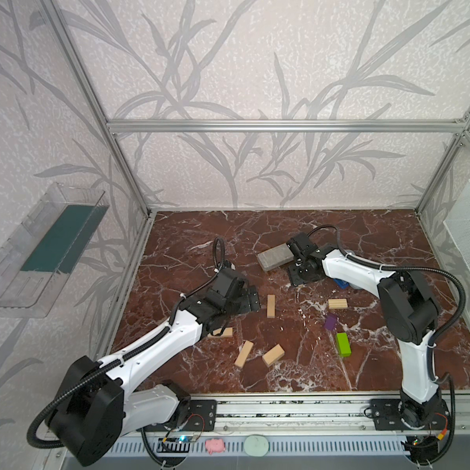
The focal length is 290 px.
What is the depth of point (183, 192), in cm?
121.7
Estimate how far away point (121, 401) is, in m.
0.414
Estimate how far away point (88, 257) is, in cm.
91.2
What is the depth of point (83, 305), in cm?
87.9
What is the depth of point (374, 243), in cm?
113.6
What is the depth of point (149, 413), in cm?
56.1
